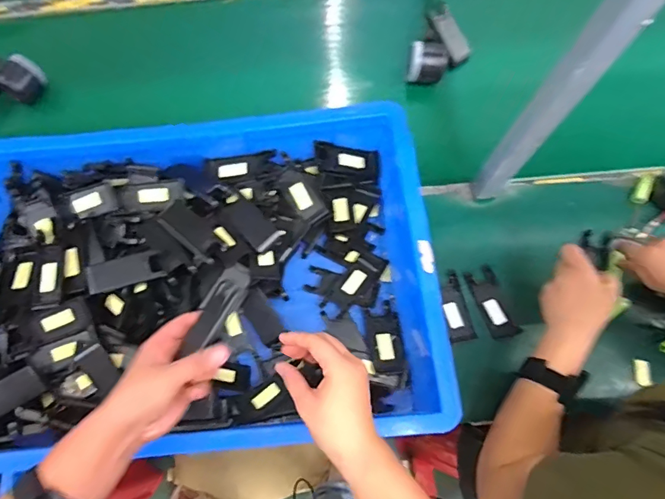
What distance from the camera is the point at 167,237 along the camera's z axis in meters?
0.590

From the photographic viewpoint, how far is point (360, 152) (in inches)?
27.01

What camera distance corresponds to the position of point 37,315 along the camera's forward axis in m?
0.541

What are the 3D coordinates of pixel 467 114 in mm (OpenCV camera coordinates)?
(228, -227, 845)

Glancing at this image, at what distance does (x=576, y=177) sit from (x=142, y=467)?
119.6cm

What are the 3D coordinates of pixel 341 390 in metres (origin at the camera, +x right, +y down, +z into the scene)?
(0.007, 0.120, 0.375)

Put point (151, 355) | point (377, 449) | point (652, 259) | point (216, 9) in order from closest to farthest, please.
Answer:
point (377, 449) < point (151, 355) < point (652, 259) < point (216, 9)

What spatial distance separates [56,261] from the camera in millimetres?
561

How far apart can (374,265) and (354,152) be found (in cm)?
16.6

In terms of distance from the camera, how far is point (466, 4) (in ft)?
2.951

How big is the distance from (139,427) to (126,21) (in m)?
0.816

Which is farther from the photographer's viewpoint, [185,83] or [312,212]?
[185,83]

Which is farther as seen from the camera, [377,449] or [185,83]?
[185,83]

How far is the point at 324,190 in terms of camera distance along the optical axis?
66.4 centimetres

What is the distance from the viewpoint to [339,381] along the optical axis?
0.379 meters

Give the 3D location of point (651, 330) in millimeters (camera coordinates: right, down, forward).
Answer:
(443, 118, 675)

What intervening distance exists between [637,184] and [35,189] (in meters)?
0.876

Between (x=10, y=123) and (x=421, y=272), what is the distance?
784 millimetres

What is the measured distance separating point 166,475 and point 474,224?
1102 millimetres

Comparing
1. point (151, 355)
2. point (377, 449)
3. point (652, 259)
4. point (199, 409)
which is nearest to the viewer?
point (377, 449)

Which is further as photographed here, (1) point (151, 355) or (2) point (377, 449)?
(1) point (151, 355)

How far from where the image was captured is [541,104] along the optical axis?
1.756 ft

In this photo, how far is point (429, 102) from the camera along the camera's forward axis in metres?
0.839
